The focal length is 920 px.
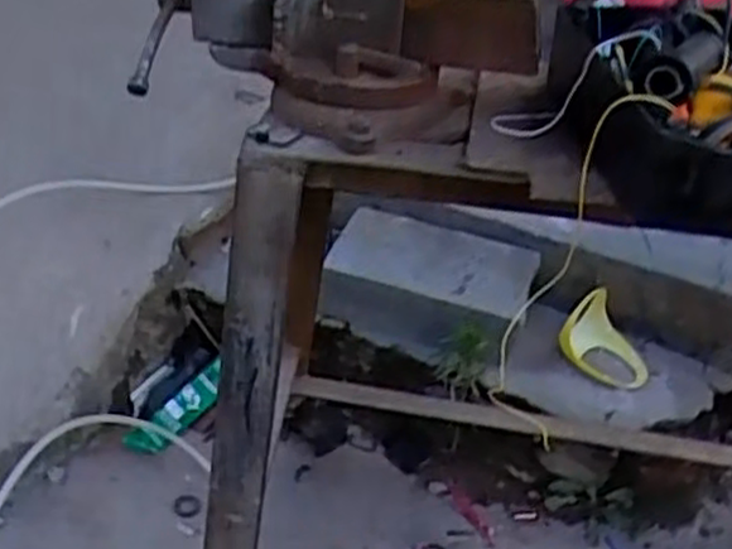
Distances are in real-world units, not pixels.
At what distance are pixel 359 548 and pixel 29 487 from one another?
0.50 m

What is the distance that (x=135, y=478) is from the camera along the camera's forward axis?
1382mm

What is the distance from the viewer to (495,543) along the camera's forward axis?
1.34 m

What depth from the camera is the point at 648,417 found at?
4.645 ft

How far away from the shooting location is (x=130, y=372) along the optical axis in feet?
4.92

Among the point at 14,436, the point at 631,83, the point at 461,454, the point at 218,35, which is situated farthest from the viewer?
the point at 461,454

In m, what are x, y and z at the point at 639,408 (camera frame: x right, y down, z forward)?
(0.421, 0.207, 1.437)

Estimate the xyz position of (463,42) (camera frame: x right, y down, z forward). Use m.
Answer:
(0.095, -0.227, 0.906)

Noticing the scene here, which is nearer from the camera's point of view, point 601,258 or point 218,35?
point 218,35

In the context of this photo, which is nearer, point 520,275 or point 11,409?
point 11,409

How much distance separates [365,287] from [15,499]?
61.3 cm

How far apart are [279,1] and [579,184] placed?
0.30 meters

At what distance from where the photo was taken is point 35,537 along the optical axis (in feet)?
4.19

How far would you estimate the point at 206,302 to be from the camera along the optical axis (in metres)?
1.56

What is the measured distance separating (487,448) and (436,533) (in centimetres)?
15.8

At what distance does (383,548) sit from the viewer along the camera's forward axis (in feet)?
4.36

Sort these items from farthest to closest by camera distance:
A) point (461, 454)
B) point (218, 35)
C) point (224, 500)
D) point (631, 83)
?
point (461, 454) > point (224, 500) > point (218, 35) > point (631, 83)

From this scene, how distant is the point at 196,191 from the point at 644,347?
813 millimetres

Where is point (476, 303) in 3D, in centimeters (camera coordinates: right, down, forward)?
(17.7, 4.7, 148.2)

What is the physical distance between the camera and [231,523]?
1.00 meters

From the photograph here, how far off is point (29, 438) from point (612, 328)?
0.92 meters

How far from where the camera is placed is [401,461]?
1.46m

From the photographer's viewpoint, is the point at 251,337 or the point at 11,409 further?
the point at 11,409
